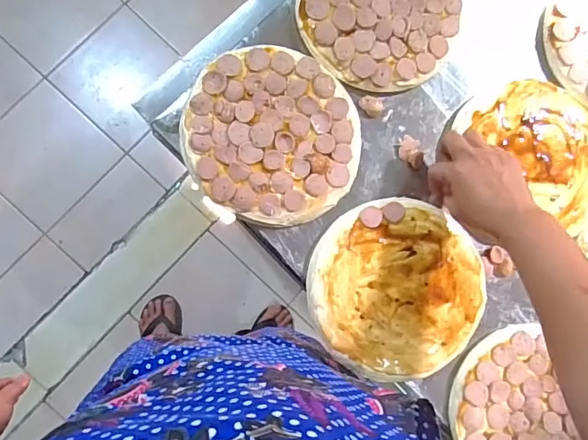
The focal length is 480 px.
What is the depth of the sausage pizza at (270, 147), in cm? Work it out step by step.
Edge pixels: (269, 45), (270, 227)
Real span ≈ 20.5 cm
Apparent span = sqrt((270 - 269)^2 + (227 - 45)^2) = 182 px
Depth = focal length * real span / apparent span = 480 * 20.5 / 182 = 54.1 cm
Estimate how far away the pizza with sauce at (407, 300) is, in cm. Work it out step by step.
Edge pixels: (393, 196), (393, 382)
Real span ≈ 20.9 cm
Apparent span = 382 - 196 = 186 px
Depth = focal length * real span / apparent span = 480 * 20.9 / 186 = 53.9 cm
